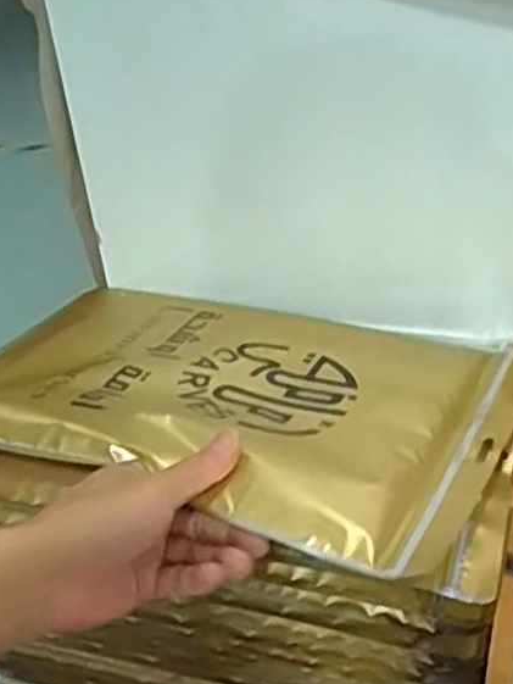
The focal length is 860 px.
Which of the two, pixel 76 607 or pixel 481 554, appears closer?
pixel 76 607

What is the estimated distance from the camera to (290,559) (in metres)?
0.47

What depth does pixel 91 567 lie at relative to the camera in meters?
0.41

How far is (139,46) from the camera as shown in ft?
2.05

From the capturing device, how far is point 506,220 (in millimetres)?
591

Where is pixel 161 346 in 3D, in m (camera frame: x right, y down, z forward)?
(-0.066, 0.005, 0.600)

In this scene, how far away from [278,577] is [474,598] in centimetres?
11.2

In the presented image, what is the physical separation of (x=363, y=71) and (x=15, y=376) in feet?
0.94

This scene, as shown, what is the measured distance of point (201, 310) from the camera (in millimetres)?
646

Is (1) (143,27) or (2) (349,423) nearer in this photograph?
(2) (349,423)

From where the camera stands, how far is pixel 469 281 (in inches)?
24.43

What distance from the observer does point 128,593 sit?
0.43 m

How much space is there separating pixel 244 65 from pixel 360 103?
3.24 inches

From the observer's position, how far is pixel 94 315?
2.100 ft

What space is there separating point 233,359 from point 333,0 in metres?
0.22

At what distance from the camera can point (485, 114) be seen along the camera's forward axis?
0.56 metres

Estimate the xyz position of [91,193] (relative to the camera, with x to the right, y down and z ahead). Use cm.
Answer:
(-12.8, -11.2, 69.9)

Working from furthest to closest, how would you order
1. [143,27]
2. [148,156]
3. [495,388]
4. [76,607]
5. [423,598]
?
[148,156], [143,27], [495,388], [423,598], [76,607]

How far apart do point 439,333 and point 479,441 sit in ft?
0.48

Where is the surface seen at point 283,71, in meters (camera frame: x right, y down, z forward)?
(0.017, -0.170, 0.593)

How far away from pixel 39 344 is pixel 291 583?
0.25m

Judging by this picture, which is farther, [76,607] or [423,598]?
[423,598]

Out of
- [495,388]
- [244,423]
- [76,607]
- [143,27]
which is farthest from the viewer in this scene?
[143,27]
